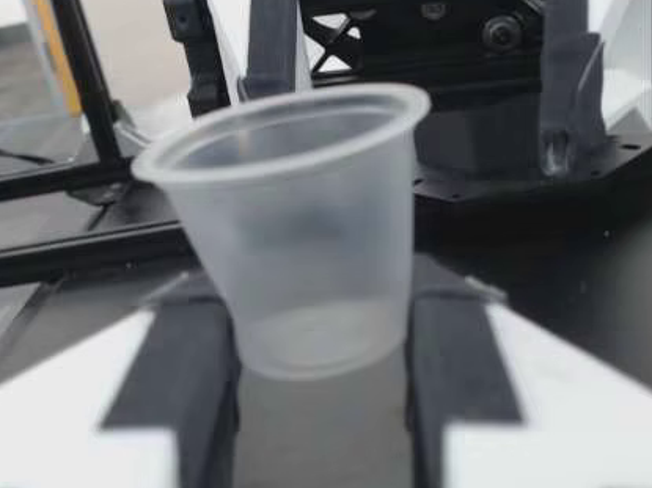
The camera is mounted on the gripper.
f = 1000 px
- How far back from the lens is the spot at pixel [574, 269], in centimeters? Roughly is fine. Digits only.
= 53
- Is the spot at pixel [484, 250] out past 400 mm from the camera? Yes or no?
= Yes
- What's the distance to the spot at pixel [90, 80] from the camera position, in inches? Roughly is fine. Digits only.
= 32
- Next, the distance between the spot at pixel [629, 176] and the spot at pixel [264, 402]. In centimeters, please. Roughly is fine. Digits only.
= 26
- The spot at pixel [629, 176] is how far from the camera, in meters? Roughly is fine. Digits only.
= 0.58
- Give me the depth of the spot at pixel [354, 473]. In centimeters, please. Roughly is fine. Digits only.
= 41
